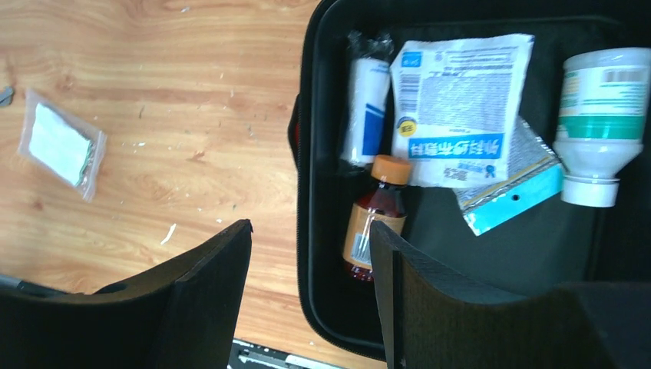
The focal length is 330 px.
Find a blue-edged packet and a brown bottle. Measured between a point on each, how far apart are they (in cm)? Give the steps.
Blue-edged packet: pixel (494, 203), depth ~ 25.9 cm
Brown bottle: pixel (378, 205), depth ~ 25.5 cm
Gap in the image plane ~ 9.2 cm
Depth gap = 25.9 - 25.5 = 0.4 cm
Straight-line distance = sqrt(gap in the image plane**2 + depth gap**2) = sqrt(9.2**2 + 0.4**2) = 9.2 cm
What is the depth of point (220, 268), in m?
0.10
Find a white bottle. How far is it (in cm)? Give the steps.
Location: (604, 96)
Opposite edges: (590, 205), (610, 49)
Apparent size = sqrt((610 - 590)**2 + (205 - 49)**2) = 157 px
Physical size ~ 9.9 cm
Distance from the camera = focal length * physical size / apparent size = 330 * 9.9 / 157 = 20.8 cm
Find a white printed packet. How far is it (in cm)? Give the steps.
Location: (457, 77)
Opposite edges: (461, 39), (464, 188)
Apparent size = sqrt((464 - 461)**2 + (188 - 39)**2) = 149 px
Physical size ~ 10.3 cm
Distance from the camera = focal length * physical size / apparent size = 330 * 10.3 / 149 = 22.8 cm
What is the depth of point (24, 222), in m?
0.45
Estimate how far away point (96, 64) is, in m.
0.37
